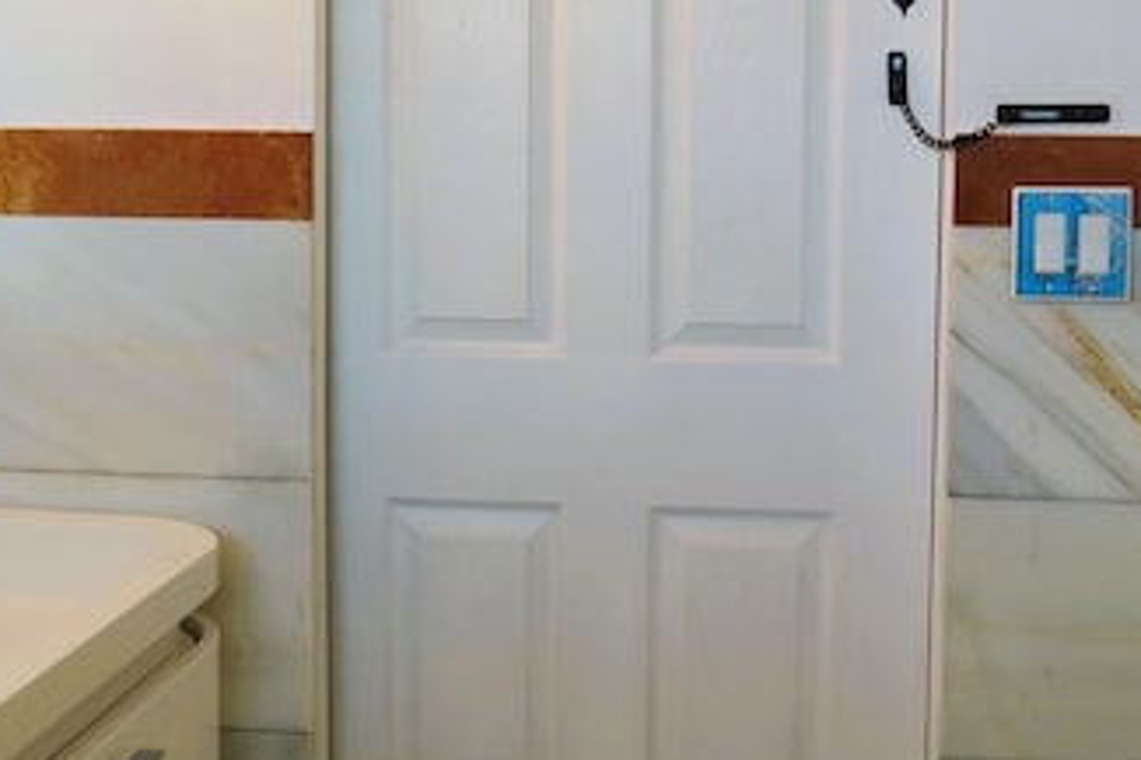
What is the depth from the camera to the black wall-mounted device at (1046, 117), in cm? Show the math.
Opposite edges: (994, 116), (1112, 114)
Actual span across the line of sight ≈ 13.5 cm
Span in pixels = √((1112 − 994)² + (116 − 114)²) = 118 px
Focal length ≈ 1370 px
Depth = focal length × actual span ÷ span in pixels = 1370 × 13.5 ÷ 118 = 156.7 cm
